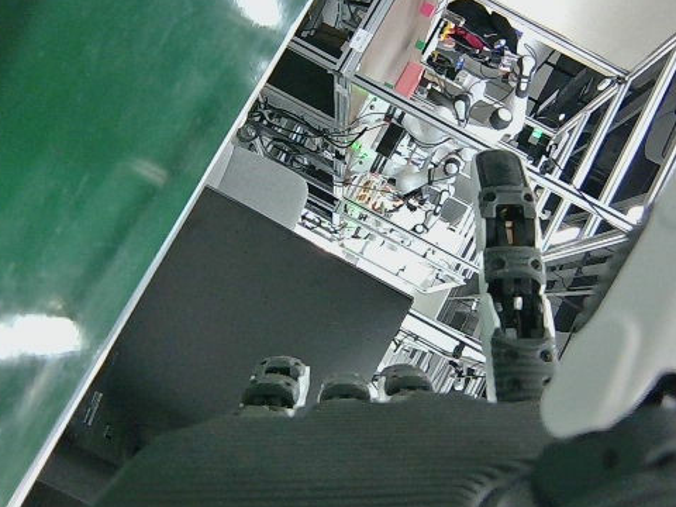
distance from camera to the spot at pixel 249,49: 24 cm
depth to the spot at pixel 258,469: 9 cm
distant one of the spot at pixel 264,247, the spot at pixel 533,233: the spot at pixel 264,247
